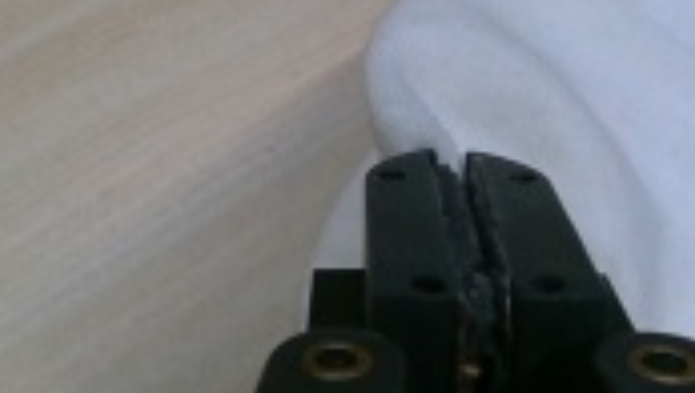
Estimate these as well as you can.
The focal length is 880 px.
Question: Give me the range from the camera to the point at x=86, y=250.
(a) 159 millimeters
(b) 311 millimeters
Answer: a

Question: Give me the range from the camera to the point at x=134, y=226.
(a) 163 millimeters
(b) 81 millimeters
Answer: a

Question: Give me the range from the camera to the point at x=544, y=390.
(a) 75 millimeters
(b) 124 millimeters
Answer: a

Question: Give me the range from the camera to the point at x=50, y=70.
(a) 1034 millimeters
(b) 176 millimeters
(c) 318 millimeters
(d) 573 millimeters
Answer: b

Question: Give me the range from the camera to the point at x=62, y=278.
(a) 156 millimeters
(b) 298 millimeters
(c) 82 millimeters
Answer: a

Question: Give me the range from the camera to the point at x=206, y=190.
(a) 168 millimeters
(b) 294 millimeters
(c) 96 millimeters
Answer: a

